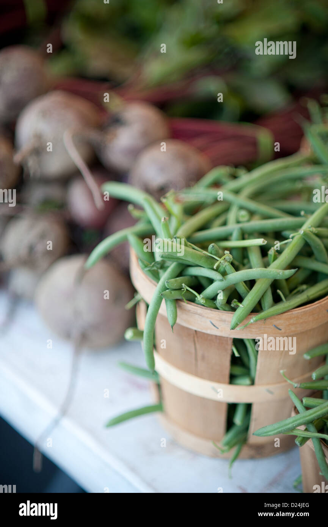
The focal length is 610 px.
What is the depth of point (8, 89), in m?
0.698
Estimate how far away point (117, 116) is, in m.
0.675
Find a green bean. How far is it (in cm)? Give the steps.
Location: (247, 228)
Opposite edges: (189, 239), (303, 220)
Span in the image = sqrt((303 - 189)^2 + (239 - 220)^2) = 116 px
Physical span ≈ 9.2 cm
Depth = focal length * physical span / span in the image = 610 * 9.2 / 116 = 48.4 cm
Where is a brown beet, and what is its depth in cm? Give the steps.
Location: (84, 302)
Opposite edges: (42, 276), (127, 325)
Span in the image = sqrt((127 - 42)^2 + (325 - 276)^2) = 98 px
Physical span ≈ 9.9 cm
Depth = focal length * physical span / span in the image = 610 * 9.9 / 98 = 61.6 cm
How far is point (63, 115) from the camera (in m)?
0.660
